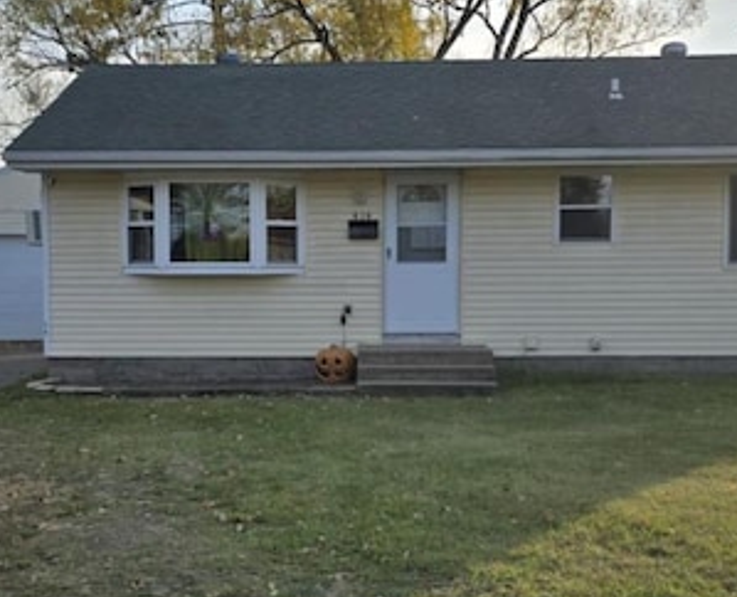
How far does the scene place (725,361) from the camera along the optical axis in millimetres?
12866

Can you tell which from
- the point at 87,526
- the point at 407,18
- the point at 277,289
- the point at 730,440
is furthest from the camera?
the point at 407,18

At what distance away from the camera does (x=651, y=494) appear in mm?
6451

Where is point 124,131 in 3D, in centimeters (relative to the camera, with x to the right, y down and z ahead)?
(-311, -210, 1257)

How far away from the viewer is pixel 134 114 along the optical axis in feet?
43.4

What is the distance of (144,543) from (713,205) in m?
9.56

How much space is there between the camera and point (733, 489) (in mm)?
6600

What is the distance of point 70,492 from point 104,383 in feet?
19.2

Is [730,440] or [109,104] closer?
[730,440]

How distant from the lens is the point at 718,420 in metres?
9.48

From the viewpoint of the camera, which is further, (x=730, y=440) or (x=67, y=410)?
(x=67, y=410)

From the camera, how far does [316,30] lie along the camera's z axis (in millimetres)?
24354

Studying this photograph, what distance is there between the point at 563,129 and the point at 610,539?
8285mm

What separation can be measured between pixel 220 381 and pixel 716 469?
6714 mm

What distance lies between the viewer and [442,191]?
12833 millimetres

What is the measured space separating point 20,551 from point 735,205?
10262 mm

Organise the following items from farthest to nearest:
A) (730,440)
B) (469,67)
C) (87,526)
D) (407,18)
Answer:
(407,18), (469,67), (730,440), (87,526)

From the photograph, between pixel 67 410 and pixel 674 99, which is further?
pixel 674 99

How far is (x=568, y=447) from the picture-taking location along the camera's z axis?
8064 millimetres

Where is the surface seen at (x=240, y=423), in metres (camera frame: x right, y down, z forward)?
(-1.25, 1.22, 9.53)

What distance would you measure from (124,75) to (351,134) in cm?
417

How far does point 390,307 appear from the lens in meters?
12.7

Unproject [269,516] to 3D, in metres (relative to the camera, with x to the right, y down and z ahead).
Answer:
(-0.60, 1.32, 5.90)
